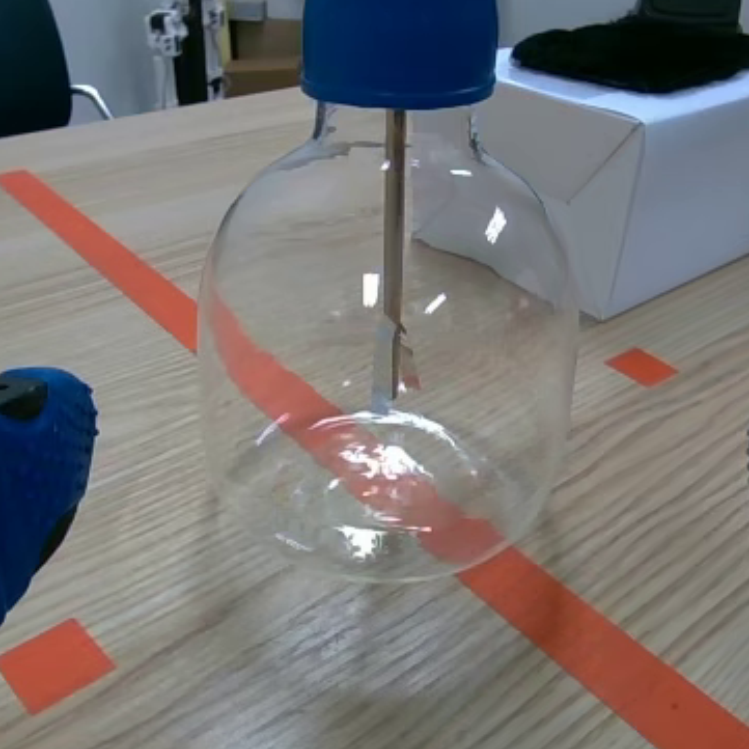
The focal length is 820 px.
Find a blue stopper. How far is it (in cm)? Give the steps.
Position in the image: (401, 34)
Edges: (306, 1), (495, 8)
Span in pixels = sqrt((495 - 306)^2 + (8 - 1)^2) = 189 px
Actual span: about 3.6 cm
Depth = focal length * actual span / span in pixels = 820 * 3.6 / 189 = 15.6 cm
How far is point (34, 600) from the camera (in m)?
0.195
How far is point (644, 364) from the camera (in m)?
0.289
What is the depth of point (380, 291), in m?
0.159
